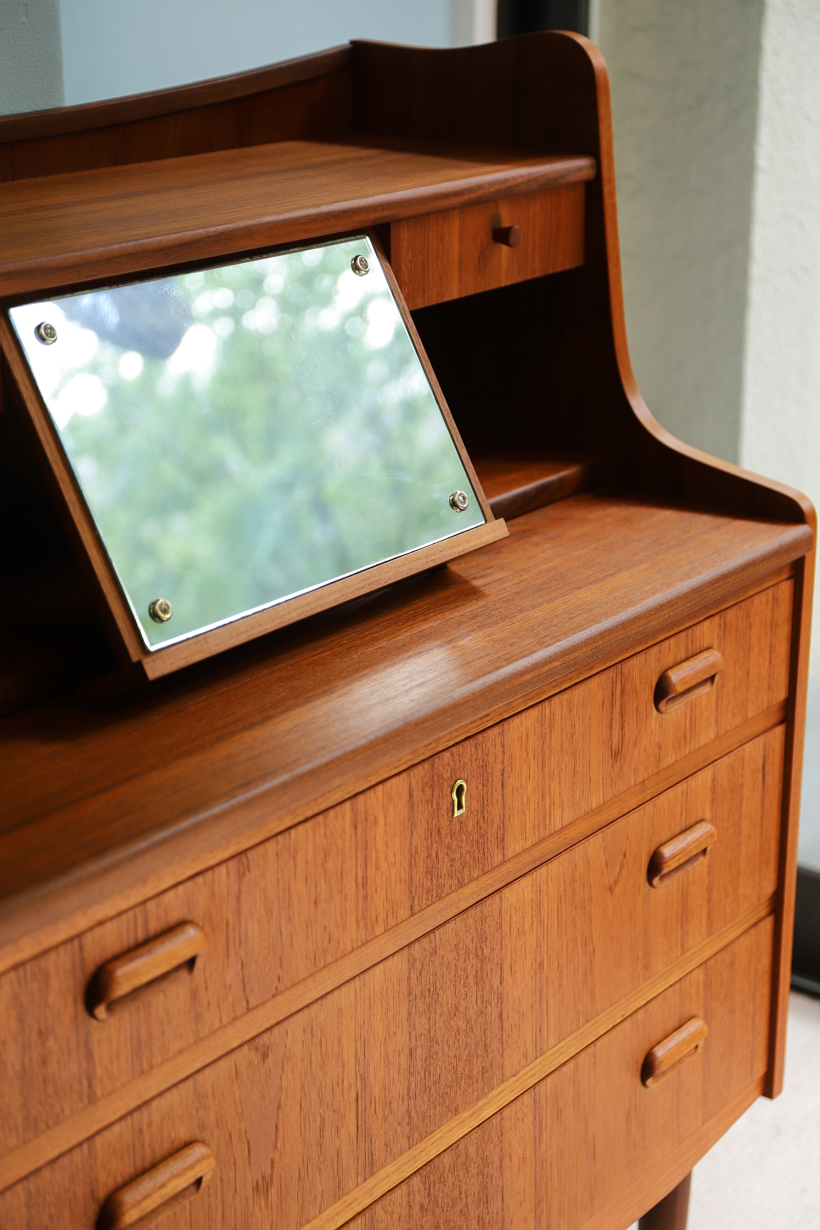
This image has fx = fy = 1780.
**Please tell me whether the drawer front at <476, 247> or the wooden drawer pull at <143, 966> is farther from the camera.**
The drawer front.

**Can I get the width of the mirror glass at <246, 432>?**
~33 centimeters.

**how far between the wooden drawer pull at <143, 966> and the drawer front at <476, 247>**
~71 centimeters.

